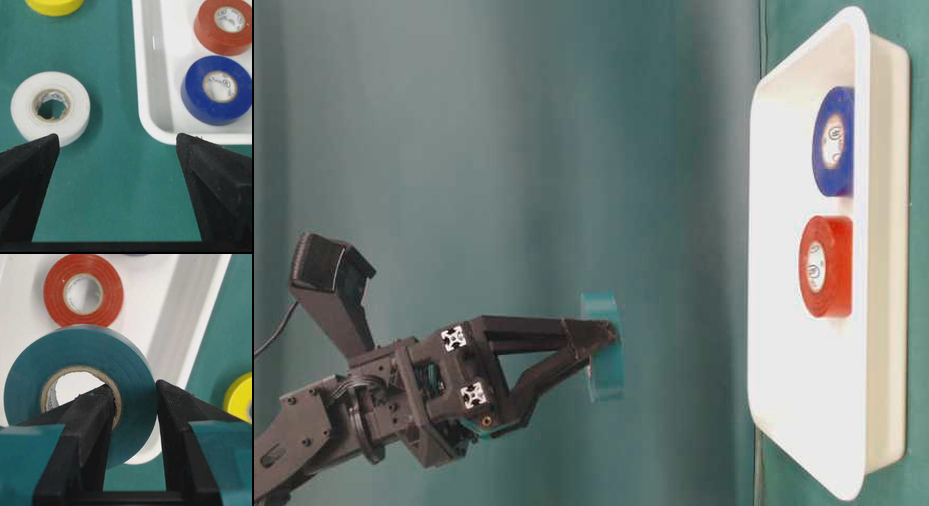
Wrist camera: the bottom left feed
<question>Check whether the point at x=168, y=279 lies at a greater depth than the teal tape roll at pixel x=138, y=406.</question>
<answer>Yes</answer>
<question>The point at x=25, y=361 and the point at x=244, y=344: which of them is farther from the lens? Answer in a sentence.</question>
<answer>Of the point at x=25, y=361 and the point at x=244, y=344, the more remote from the camera is the point at x=244, y=344.</answer>
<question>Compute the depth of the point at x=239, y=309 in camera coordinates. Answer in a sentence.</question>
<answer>The image puts the point at x=239, y=309 at a depth of 13 in.</answer>
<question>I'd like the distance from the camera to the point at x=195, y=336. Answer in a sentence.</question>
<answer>From where the picture was taken, the point at x=195, y=336 is about 11 in away.</answer>
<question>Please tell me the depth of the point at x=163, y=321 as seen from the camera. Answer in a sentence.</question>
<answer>From the lens, the point at x=163, y=321 is about 13 in away.</answer>
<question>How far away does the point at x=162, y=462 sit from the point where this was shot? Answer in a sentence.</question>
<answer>The z-distance from the camera to the point at x=162, y=462 is 14 in.</answer>
